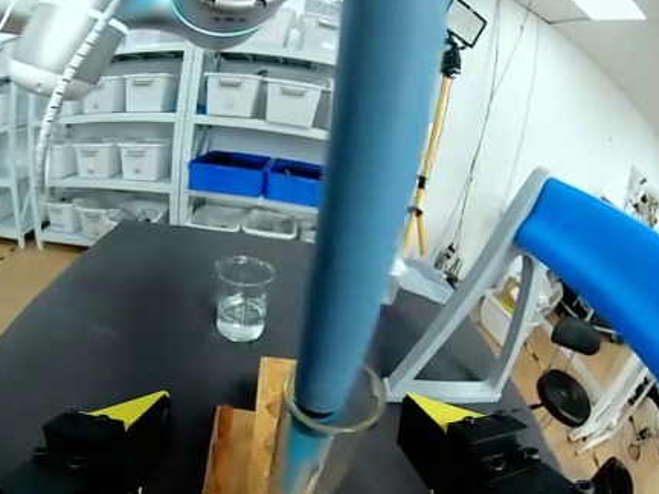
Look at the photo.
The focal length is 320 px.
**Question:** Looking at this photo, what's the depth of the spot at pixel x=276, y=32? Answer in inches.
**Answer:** Maybe 54.9 inches.

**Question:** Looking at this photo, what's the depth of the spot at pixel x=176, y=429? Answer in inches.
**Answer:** Maybe 8.8 inches.

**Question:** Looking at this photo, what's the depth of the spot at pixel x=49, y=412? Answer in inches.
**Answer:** Maybe 7.1 inches.

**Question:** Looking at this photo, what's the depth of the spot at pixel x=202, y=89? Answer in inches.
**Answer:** Maybe 61.4 inches.

